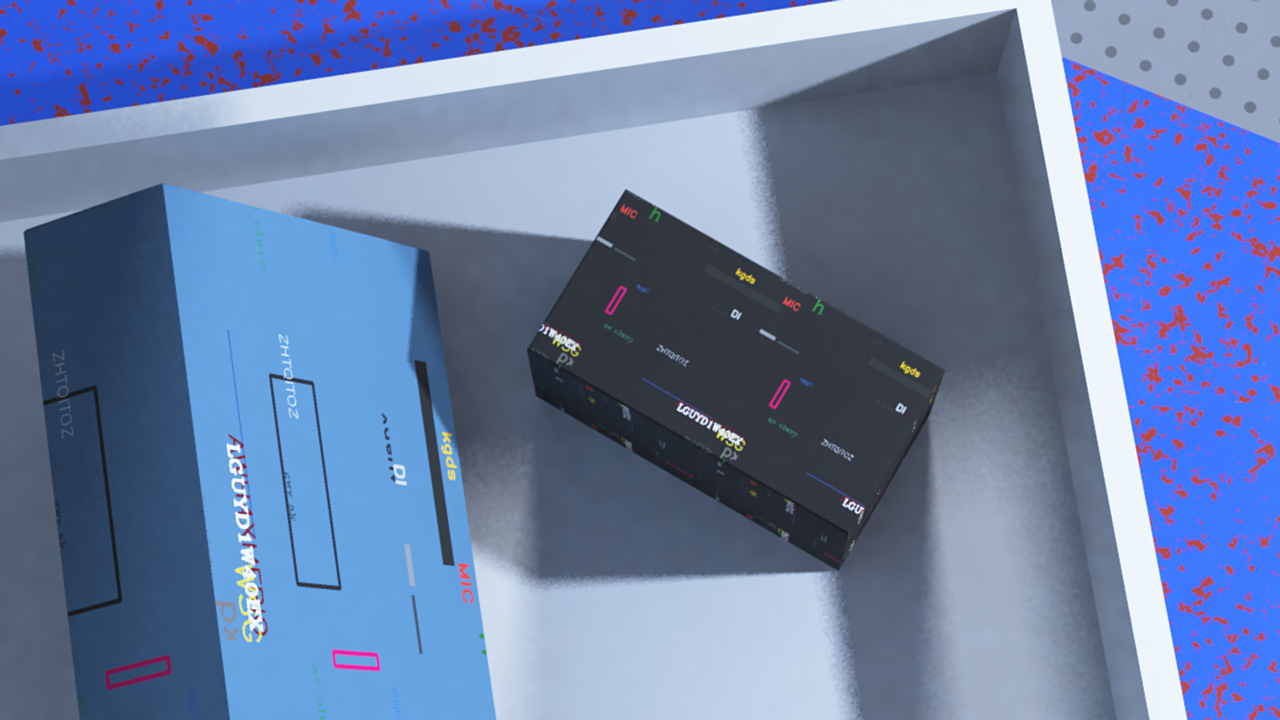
Quick one: depth of the surface at (1126,625)? Answer: Roughly 1101 mm
What's the depth of the box seen at (732,379) in this frame? Answer: Roughly 1106 mm
distance from camera to the surface at (219,580)? Answer: Roughly 1015 mm
Estimate, in the real 3D scene, the distance from the surface at (188,570) to the box seen at (732,379). Answer: Roughly 198 mm
What distance separates the surface at (50,571) from the camera? Answer: Roughly 1170 mm
What's the 3D distance the surface at (680,519) to the surface at (1126,625)? Answer: Roughly 165 mm
What depth does the camera see the surface at (188,570) at? Answer: Roughly 1017 mm
